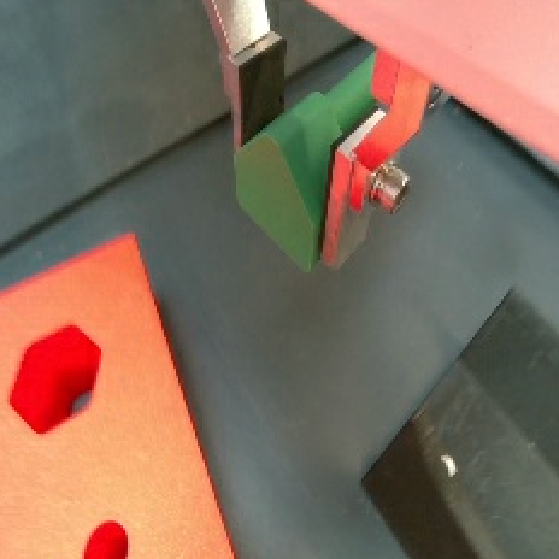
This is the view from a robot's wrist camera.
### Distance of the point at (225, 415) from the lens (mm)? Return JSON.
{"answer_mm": 198}

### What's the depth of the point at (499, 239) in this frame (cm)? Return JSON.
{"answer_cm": 25.8}

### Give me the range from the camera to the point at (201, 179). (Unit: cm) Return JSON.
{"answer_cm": 26.7}

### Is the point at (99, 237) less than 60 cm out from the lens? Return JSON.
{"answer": true}

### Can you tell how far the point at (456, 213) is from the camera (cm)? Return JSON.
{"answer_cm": 26.5}

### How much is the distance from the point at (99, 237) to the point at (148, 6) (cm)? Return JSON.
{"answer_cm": 12.2}

